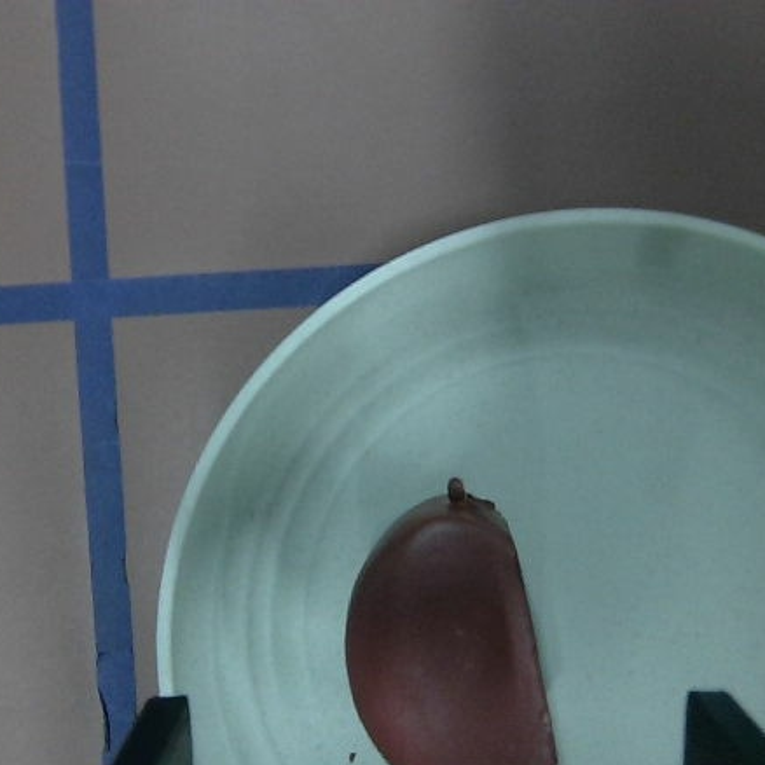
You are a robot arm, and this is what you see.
Operator: Which direction, left or right, aligns the end effector with the plate at [685, 409]?
a) left
b) right
Robot: b) right
Operator: The plate at [685, 409]: how far in front of the fingers, along the direction the hand points?
a) 8.3 cm
b) 4.2 cm
c) 16.1 cm
d) 31.5 cm
Robot: b) 4.2 cm
Operator: Up or down relative to the camera picture to get the arm pointing at the plate at [685, 409]?
a) down
b) up
Robot: b) up
